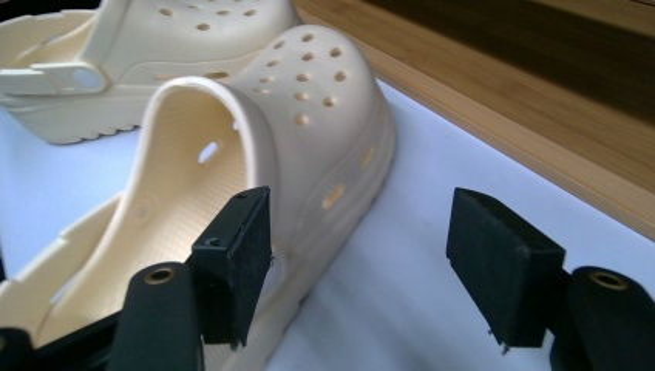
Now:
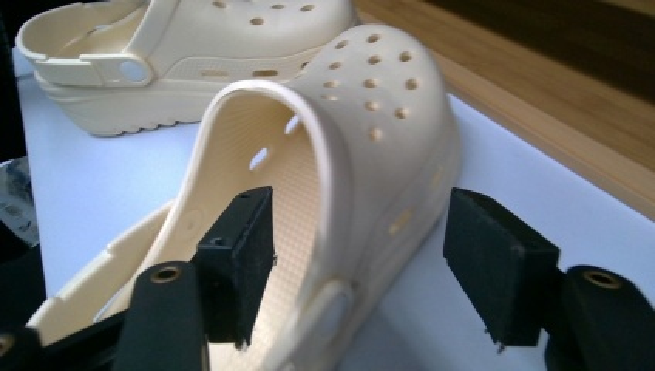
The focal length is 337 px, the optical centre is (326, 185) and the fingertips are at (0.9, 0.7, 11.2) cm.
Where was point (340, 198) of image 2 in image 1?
[266, 175]
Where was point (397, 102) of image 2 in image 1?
[326, 93]
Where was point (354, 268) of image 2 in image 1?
[288, 237]
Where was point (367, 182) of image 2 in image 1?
[293, 162]
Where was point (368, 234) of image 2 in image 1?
[298, 208]
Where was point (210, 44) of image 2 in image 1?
[160, 49]
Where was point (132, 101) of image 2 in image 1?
[88, 108]
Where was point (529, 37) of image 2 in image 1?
[458, 32]
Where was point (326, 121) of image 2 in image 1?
[253, 110]
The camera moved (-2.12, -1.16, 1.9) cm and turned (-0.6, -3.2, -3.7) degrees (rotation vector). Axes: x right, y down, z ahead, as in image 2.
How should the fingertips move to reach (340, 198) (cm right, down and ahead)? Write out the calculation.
Same point in image 1: (266, 175)
Lens distortion: small
With the camera's turn undone = (266, 175) rotated by (0.6, 3.2, 3.7) degrees = (286, 168)
Disparity in x = 286 − 340 = -54 px
Pixels from centre = 286 − 326 = -40 px
Depth = (focal length × move right − pixels from centre × move ahead) / disparity = (337 × (-2.12) − (-40) × 1.9) / (-54) = (-714.44 − (-76)) / (-54) = -638.44 / (-54) = 11.8 cm
Right of the camera = (x − centre x) × depth / focal length = (340 − 326) × 11.8 / 337 = 0.5 cm
Down from the camera = (y − centre y) × depth / focal length = (198 − 185) × 11.8 / 337 = 0.5 cm
From the fingertips = (right, down, depth) − fingertips = (0.5, 0.5, 11.8) − (0.9, 0.7, 11.2) = (-0.4, -0.2, 0.6) cm
Between the fingers? maybe
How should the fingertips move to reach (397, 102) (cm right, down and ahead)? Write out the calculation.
Same point in image 1: (326, 93)
Lens distortion: small
With the camera's turn undone = (326, 93) rotated by (0.6, 3.2, 3.7) degrees = (351, 90)
Disparity in x = 351 − 397 = -46 px
Pixels from centre = 351 − 326 = 25 px
Depth = (focal length × move right − pixels from centre × move ahead) / disparity = (337 × (-2.12) − 25 × 1.9) / (-46) = (-714.44 − 47.5) / (-46) = -761.94 / (-46) = 16.6 cm
Right of the camera = (x − centre x) × depth / focal length = (397 − 326) × 16.6 / 337 = 3.5 cm
Down from the camera = (y − centre y) × depth / focal length = (102 − 185) × 16.6 / 337 = -4.1 cm
From the fingertips = (right, down, depth) − fingertips = (3.5, -4.1, 16.6) − (0.9, 0.7, 11.2) = (2.6, -4.8, 5.4) cm
Between the fingers? no
